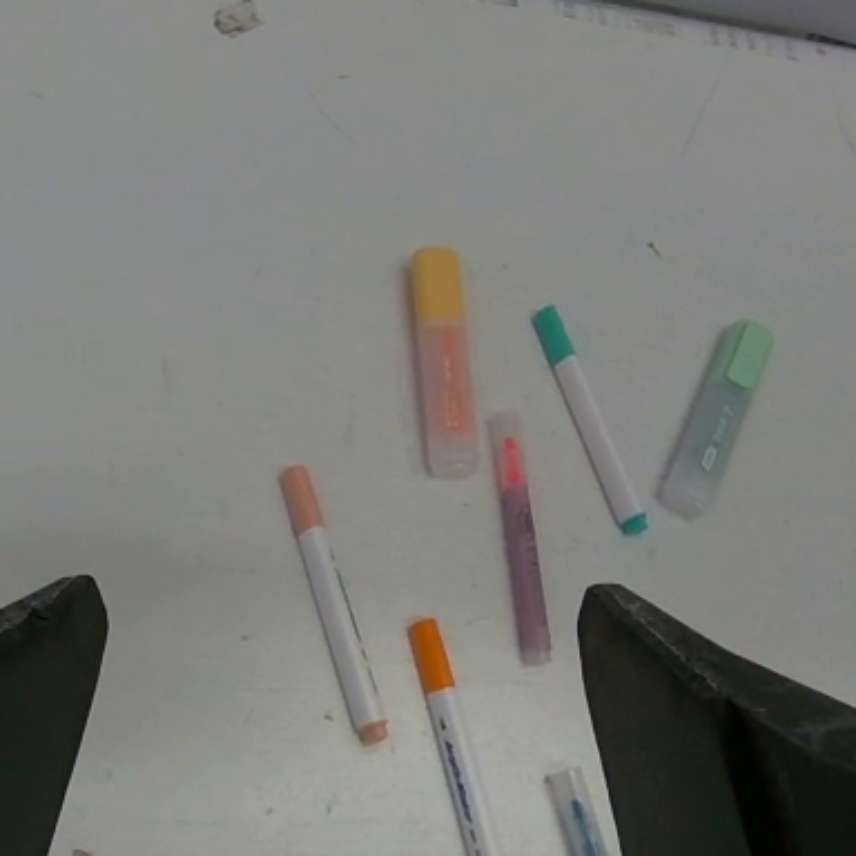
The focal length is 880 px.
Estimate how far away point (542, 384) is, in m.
0.435
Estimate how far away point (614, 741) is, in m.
0.130
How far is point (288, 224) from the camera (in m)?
0.445
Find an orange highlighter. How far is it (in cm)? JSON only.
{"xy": [433, 663], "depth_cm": 36.6}
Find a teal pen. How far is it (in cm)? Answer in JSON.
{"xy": [567, 785], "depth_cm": 36.0}
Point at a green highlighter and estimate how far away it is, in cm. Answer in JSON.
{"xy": [734, 373], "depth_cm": 43.8}
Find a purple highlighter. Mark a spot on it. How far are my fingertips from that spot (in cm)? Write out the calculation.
Where the fingertips would meet: at (337, 602), depth ≈ 14.9 cm
Purple highlighter: at (531, 618), depth ≈ 38.1 cm
Ahead = object depth − fingertip depth = 38.1 − 14.9 = 23.2 cm
Right of the fingertips ≈ 7.6 cm
Down from the fingertips ≈ 3.3 cm
Distance = √(ahead² + right² + down²) = √(23.2² + 7.6² + 3.3²) = 24.6 cm
